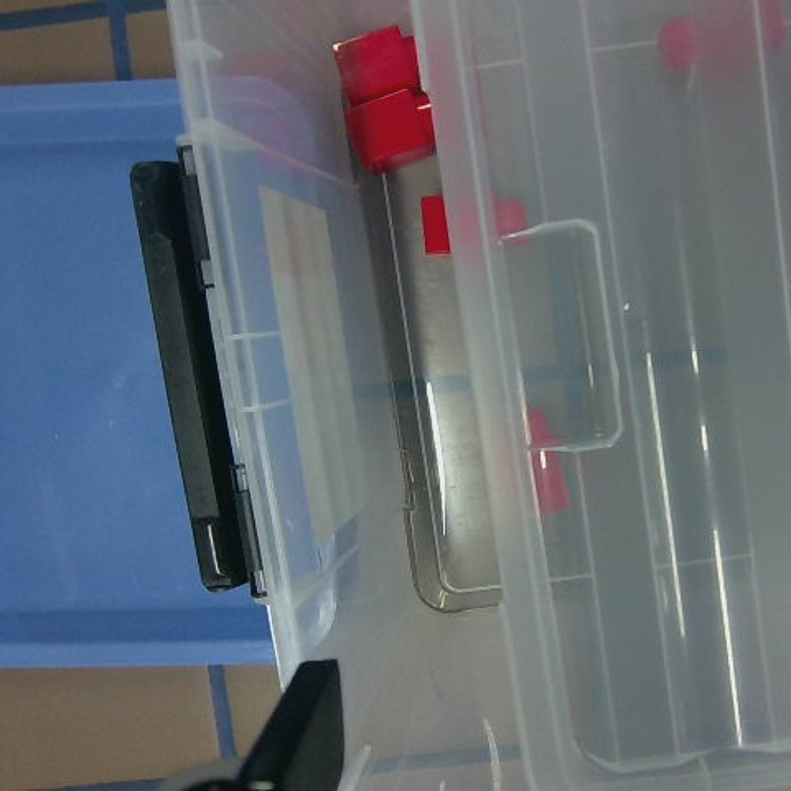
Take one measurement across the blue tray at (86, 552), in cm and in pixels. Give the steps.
Physical size ≈ 33.6 cm
Edges: (117, 83), (126, 663)
Size in the image = sqrt((126 - 117)^2 + (663 - 83)^2) = 580 px
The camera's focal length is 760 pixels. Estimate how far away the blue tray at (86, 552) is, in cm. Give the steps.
Distance = focal length * physical size / size in the image = 760 * 33.6 / 580 = 44.0 cm
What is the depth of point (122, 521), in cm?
46.7
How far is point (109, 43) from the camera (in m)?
0.439
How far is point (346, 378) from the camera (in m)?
0.382
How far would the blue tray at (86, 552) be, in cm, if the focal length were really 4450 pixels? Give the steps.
Distance = focal length * physical size / size in the image = 4450 * 33.6 / 580 = 257.8 cm
